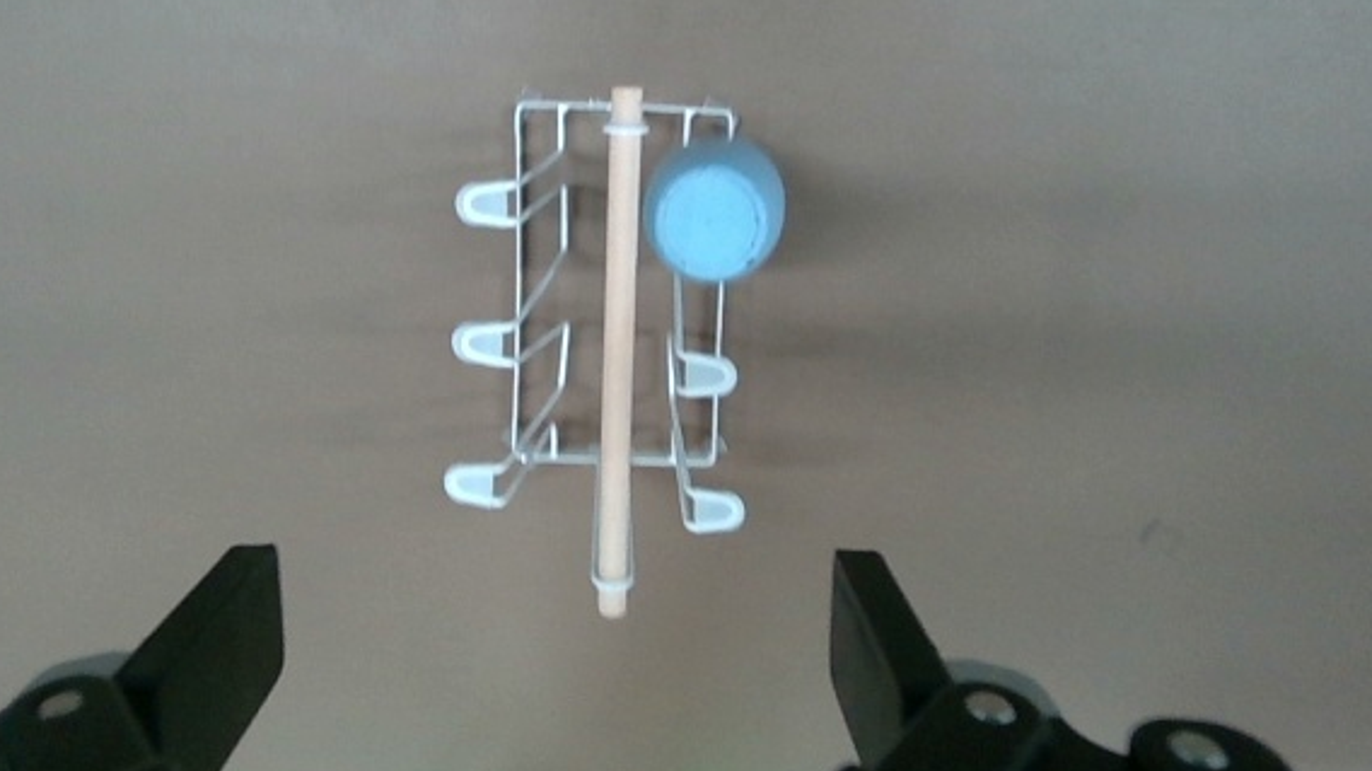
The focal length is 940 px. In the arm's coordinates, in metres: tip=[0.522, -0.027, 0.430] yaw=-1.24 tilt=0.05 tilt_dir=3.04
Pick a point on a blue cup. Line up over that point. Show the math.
Blue cup: at (711, 209)
Where the gripper would land: (604, 311)
Error right in the image ≈ 0.050 m
Error up in the image ≈ 0.043 m
Image right, in the arm's axes = (cos(yaw), sin(yaw)) = (cos(-1.24), sin(-1.24)) = (0.325, -0.946)
Image up, in the arm's axes = (-sin(yaw), cos(yaw)) = (0.946, 0.325)
Move = error right × image right + error up × image up = 0.050 × (0.325, -0.946) + 0.043 × (0.946, 0.325) = (0.057, -0.033) m
Goal = tip + move = (0.522, -0.027) + (0.057, -0.033) = (0.579, -0.060) m
Length of the move = √(0.057² + (-0.033)²) = 0.066 m
Lined up before the move (within 0.02 m)? 0.066 ≥ 0.02, so no
